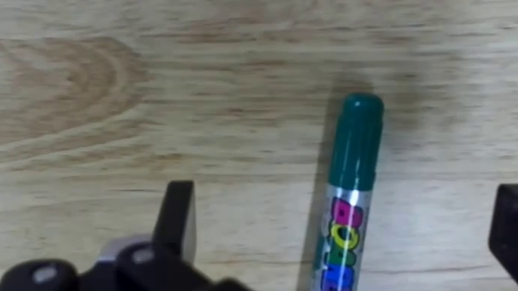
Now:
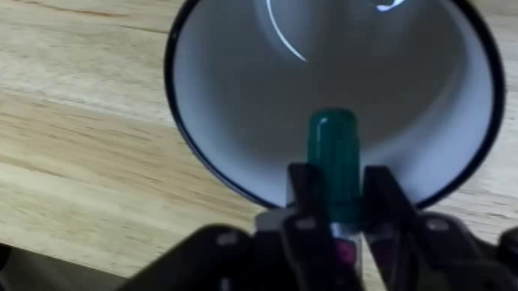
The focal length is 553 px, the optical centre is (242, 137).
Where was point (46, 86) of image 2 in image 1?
out of view
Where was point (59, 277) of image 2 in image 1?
out of view
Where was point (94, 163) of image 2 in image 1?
out of view
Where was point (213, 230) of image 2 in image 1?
on the gripper
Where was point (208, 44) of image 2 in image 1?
out of view
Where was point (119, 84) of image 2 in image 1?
out of view
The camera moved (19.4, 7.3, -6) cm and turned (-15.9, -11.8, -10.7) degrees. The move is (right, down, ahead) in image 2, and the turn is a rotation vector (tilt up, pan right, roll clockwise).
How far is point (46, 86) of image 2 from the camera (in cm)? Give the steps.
Match in image 1: out of view, so can't triangulate
Depth ≈ 30.4 cm
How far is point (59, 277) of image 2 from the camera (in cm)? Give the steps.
Match in image 1: out of view, so can't triangulate
Depth ≈ 147.3 cm
